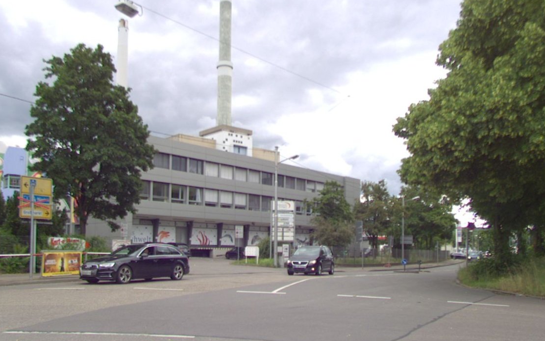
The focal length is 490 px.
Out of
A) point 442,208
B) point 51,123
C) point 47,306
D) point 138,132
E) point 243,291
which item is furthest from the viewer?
point 442,208

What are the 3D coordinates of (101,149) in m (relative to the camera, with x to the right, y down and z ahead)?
(-8.80, -1.03, 24.74)

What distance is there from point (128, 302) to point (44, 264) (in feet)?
24.9

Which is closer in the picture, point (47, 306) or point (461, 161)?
point (47, 306)

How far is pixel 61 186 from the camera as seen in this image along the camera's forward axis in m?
23.0

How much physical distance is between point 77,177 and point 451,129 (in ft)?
56.6

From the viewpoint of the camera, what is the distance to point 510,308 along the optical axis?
39.7 ft

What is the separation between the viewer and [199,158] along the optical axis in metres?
56.1

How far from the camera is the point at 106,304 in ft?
35.3

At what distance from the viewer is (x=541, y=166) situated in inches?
673

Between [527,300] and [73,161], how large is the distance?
23.1 m

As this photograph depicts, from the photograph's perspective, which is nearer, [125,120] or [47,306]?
[47,306]

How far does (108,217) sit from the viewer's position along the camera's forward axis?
85.3 ft

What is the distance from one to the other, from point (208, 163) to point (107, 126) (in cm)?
3351

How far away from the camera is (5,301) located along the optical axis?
422 inches

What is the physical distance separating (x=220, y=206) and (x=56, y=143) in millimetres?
32657

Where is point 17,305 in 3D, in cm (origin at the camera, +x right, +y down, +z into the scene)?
(-553, 283, 1006)

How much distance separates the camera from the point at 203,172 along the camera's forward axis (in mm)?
56587

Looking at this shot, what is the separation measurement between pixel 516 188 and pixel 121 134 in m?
19.7

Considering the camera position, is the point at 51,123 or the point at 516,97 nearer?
the point at 516,97

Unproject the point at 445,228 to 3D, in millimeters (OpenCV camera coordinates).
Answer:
(25011, 8259, 72186)

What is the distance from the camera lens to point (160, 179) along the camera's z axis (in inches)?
2025

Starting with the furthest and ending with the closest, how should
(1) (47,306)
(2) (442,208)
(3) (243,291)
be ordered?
(2) (442,208) > (3) (243,291) > (1) (47,306)
